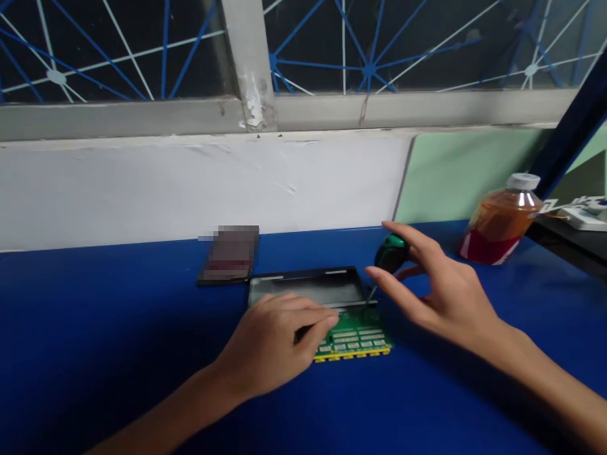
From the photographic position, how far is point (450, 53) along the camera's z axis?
378mm

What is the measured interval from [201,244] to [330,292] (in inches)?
8.42

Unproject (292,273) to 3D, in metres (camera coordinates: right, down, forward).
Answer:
(-0.015, 0.085, 0.368)

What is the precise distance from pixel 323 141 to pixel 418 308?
31.6 cm

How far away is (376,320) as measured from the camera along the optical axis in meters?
0.303

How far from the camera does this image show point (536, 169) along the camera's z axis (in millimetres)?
413

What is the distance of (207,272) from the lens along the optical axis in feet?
1.259

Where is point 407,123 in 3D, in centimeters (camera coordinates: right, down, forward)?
(19.9, -26.2, 44.7)

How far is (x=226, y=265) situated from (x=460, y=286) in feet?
1.007

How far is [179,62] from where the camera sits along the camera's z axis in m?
0.337

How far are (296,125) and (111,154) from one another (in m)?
0.306

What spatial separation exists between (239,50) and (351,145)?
238 millimetres

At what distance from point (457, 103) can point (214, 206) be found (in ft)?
1.703

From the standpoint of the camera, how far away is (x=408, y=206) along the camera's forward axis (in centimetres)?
48.1

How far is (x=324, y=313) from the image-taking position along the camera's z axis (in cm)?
26.8

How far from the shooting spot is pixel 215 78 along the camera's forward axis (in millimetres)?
365

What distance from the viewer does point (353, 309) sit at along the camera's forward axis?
0.320 meters

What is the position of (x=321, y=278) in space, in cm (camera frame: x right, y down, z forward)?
(2.7, 9.9, 38.8)

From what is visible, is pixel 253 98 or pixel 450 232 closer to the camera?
pixel 253 98
